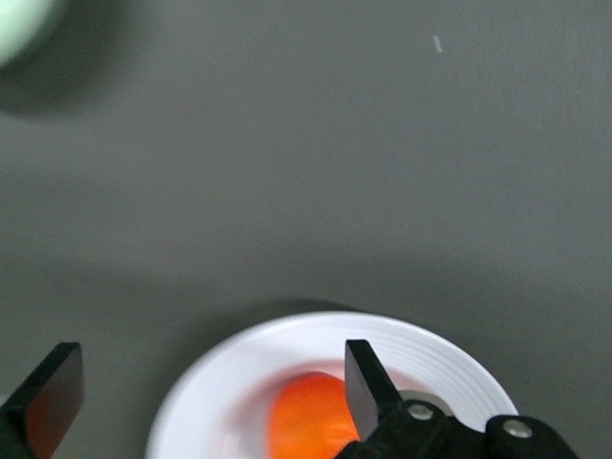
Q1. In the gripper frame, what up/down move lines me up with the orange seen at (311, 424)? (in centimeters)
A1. The gripper should go 7.4 cm down.

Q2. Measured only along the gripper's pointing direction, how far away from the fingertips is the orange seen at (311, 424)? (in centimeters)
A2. The orange seen at (311, 424): 8.5 cm.

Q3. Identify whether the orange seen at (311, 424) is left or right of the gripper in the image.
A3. The answer is right.

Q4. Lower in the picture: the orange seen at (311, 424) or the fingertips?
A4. The orange seen at (311, 424) is lower in the picture.

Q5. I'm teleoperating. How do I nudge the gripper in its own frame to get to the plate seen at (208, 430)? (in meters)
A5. The gripper should go 0.012 m left, 0.088 m down and 0.102 m forward.

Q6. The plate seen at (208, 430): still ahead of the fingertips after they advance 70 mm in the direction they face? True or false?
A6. True

